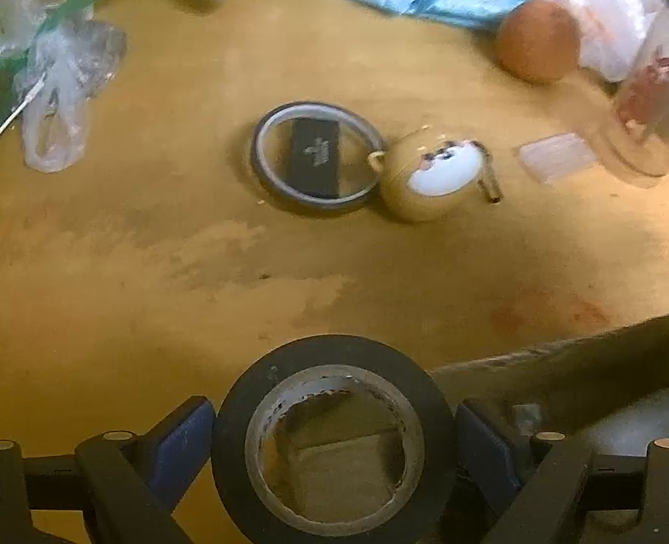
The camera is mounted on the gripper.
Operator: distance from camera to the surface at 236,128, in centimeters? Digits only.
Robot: 36.8
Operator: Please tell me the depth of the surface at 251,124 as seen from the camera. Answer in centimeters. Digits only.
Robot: 37.2
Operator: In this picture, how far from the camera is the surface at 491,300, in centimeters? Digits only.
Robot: 31.8
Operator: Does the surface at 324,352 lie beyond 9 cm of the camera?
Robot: yes
